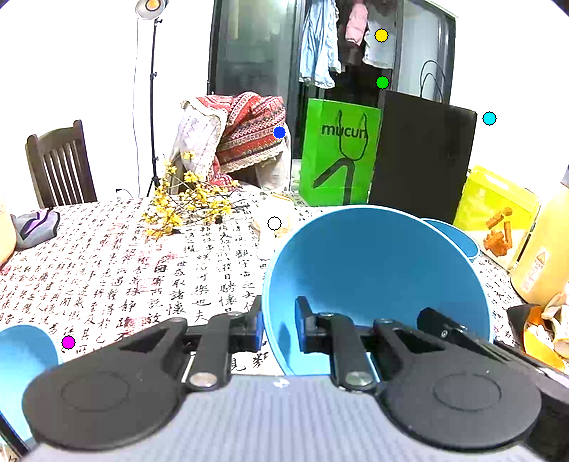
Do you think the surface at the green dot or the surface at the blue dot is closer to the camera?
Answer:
the surface at the blue dot
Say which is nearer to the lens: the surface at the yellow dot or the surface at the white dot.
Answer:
the surface at the white dot
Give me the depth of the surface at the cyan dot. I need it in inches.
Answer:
78.6 inches
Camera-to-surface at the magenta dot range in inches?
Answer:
9.8 inches
